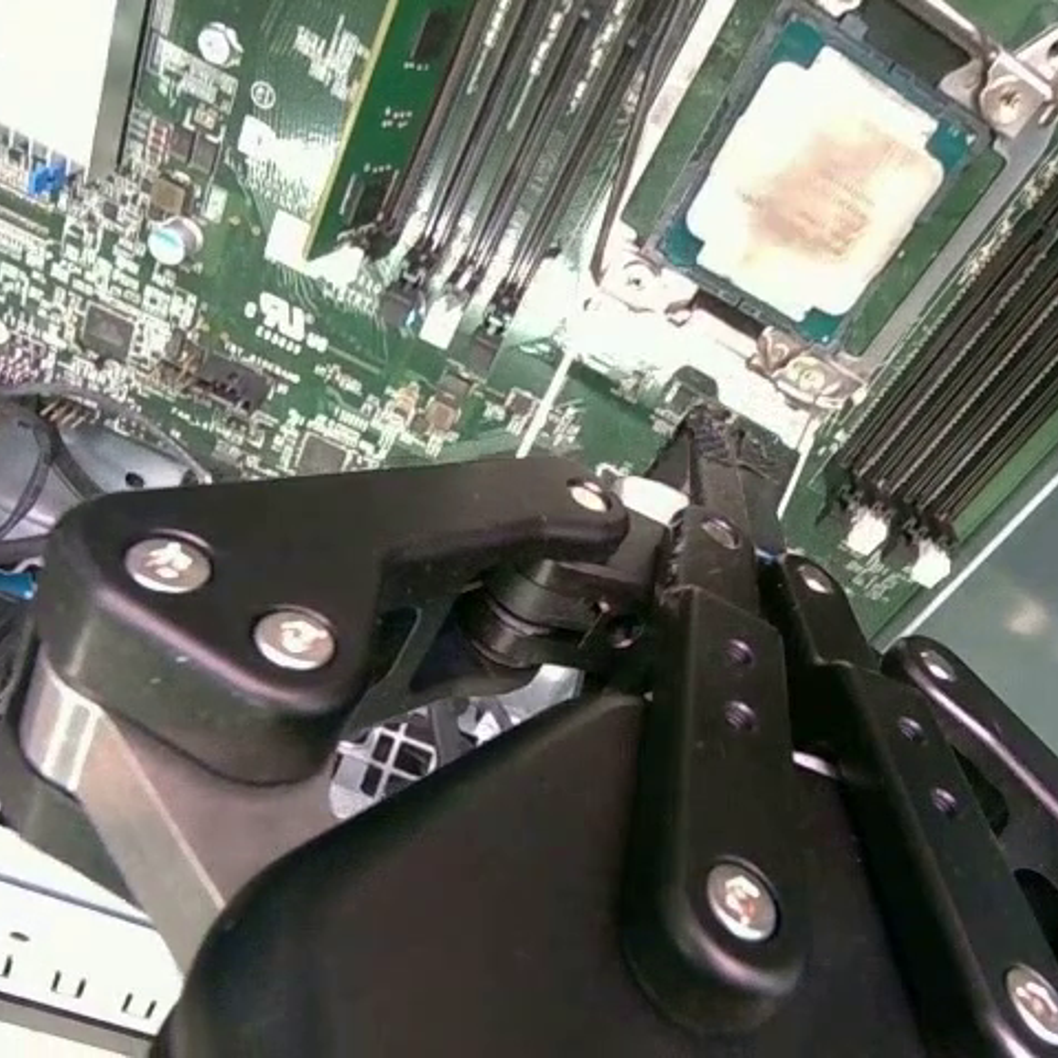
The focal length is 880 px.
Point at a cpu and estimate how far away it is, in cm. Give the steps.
Location: (812, 184)
Endpoints: (743, 292), (885, 85)
Size in the image = sqrt((885 - 743)^2 + (292 - 85)^2) = 251 px
Real size: about 4.9 cm
Depth = focal length * real size / size in the image = 880 * 4.9 / 251 = 17.2 cm
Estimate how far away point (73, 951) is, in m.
0.226
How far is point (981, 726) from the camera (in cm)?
10.9
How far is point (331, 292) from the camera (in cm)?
20.7
